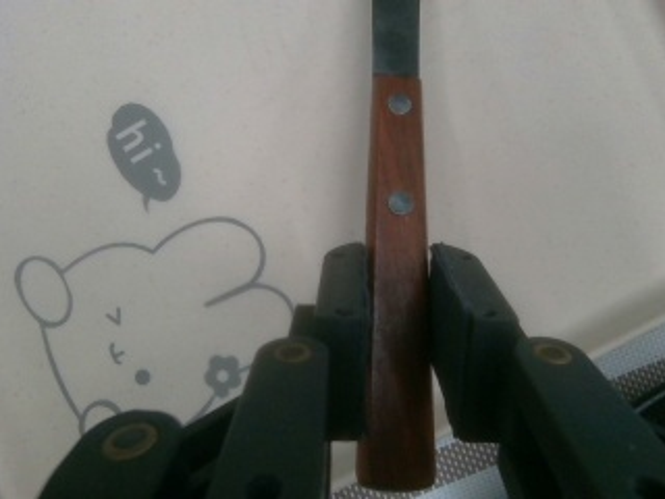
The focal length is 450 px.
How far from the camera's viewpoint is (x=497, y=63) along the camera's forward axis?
0.146 metres

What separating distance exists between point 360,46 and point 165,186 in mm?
76

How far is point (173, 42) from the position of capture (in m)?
0.143

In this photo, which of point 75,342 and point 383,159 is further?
point 75,342

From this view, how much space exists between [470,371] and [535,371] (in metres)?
0.011

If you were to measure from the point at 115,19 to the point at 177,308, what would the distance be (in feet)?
0.301

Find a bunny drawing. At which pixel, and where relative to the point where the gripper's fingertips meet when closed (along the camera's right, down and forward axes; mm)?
(140, 312), offset (-72, 10, 26)

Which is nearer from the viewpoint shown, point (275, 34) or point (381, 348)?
point (381, 348)

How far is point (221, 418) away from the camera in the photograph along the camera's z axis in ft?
0.216

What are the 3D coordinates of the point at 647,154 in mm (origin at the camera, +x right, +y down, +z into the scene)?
(106, -32, 145)

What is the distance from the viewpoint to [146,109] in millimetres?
142

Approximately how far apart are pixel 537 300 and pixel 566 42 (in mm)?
87

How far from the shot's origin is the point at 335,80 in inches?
5.68

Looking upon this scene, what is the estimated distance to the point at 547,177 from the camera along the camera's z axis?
14.4 centimetres

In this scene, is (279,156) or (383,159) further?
(279,156)

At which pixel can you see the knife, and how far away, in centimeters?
(395,208), 9.2 centimeters

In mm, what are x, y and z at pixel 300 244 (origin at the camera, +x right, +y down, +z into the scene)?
(-10, -2, 141)

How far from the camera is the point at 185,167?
0.463ft

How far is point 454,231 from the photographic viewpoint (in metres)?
0.142
